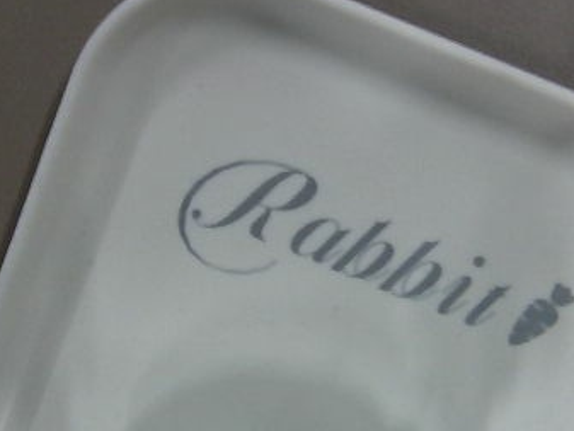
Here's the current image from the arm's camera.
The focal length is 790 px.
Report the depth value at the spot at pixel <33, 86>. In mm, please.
174 millimetres.
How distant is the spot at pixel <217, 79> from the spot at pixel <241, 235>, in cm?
3 centimetres.
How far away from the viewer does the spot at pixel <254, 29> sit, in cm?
17 centimetres.
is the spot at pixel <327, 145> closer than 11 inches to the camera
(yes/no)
Yes.
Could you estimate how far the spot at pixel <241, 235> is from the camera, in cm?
18 centimetres.
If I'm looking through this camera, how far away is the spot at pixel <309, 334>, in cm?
18 centimetres.
